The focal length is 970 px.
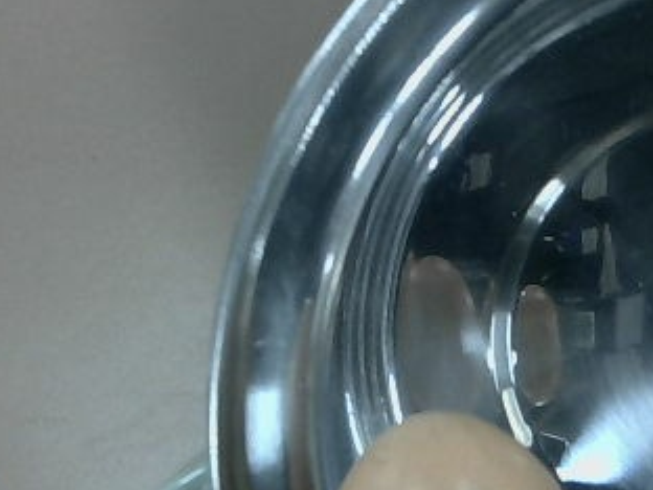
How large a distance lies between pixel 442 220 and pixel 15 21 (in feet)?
0.535

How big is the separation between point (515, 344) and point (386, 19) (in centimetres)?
11.7

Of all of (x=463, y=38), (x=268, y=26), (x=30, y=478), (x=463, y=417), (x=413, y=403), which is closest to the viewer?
(x=463, y=417)

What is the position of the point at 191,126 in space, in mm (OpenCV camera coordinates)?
(-43, -38, 309)

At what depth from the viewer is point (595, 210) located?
25.4 centimetres

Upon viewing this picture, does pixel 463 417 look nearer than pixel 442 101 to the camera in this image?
Yes

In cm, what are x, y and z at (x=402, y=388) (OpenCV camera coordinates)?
(1.9, 3.5, 23.5)

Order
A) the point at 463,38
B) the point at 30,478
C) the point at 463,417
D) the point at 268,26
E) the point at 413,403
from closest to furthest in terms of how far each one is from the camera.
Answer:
1. the point at 463,417
2. the point at 463,38
3. the point at 413,403
4. the point at 268,26
5. the point at 30,478

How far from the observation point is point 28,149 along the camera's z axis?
318 mm

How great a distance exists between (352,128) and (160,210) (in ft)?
0.468

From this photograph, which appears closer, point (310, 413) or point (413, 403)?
point (310, 413)

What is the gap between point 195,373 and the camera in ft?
1.039

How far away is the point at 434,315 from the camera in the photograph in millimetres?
245

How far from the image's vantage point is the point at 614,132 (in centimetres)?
24.7

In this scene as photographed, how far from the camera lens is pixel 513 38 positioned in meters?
0.204

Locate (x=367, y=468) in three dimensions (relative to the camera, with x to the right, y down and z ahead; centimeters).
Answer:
(0.6, 3.4, 14.9)

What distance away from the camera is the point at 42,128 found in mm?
317

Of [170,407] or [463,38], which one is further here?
[170,407]

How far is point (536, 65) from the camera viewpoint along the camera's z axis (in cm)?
22.0

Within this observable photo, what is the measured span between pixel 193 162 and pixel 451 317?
0.348ft

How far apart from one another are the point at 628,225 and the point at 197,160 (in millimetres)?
135

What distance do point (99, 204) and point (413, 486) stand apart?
0.200 meters

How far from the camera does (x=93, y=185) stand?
316 mm
